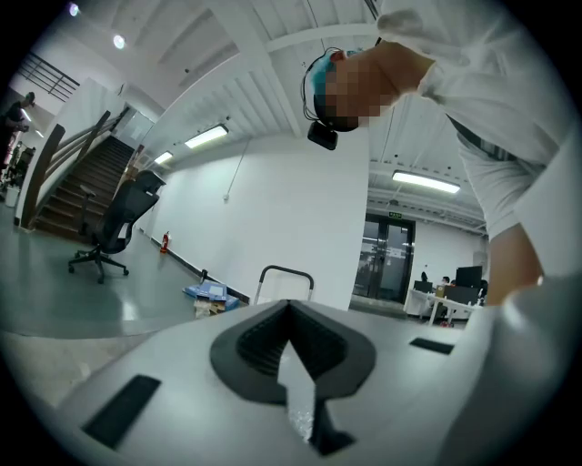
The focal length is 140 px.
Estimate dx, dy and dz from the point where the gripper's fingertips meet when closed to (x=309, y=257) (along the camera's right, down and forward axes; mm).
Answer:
(171, 183, 1239)

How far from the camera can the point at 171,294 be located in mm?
1007

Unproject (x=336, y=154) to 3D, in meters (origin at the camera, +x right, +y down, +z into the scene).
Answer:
(0.545, -0.976, 1.511)

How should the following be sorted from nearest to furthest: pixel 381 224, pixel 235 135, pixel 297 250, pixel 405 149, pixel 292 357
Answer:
pixel 292 357, pixel 297 250, pixel 405 149, pixel 235 135, pixel 381 224

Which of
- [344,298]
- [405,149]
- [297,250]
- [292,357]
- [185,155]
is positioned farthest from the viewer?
[185,155]

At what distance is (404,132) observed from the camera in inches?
50.31

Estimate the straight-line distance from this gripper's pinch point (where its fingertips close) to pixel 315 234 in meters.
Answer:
1.295

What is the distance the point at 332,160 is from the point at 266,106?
1.207m

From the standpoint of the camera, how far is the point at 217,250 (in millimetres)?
1757

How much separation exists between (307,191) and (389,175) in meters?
1.645

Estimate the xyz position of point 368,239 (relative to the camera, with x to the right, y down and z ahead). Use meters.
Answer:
(2.167, 0.181, 3.568)

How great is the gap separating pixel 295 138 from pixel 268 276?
190.2 cm

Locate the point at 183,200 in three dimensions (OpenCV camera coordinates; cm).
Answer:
(-225.1, -68.1, 238.2)

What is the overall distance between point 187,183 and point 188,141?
960 millimetres

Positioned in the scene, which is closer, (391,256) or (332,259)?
(332,259)

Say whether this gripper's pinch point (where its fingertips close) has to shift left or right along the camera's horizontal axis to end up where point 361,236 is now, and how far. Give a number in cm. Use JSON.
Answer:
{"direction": "right", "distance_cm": 66.0}

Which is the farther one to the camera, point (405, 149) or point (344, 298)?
point (405, 149)

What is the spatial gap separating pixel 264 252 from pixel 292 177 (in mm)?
962

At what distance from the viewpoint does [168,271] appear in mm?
1471

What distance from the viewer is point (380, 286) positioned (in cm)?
320.8

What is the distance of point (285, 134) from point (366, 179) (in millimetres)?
1430

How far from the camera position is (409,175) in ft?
4.839

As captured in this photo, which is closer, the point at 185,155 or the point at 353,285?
the point at 353,285

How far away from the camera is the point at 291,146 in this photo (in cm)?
175.3

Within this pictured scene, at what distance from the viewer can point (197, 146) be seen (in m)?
2.446

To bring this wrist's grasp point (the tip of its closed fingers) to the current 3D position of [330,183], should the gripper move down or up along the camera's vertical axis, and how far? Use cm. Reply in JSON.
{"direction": "up", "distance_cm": 61.2}

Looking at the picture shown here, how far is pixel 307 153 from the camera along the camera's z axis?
1640 mm
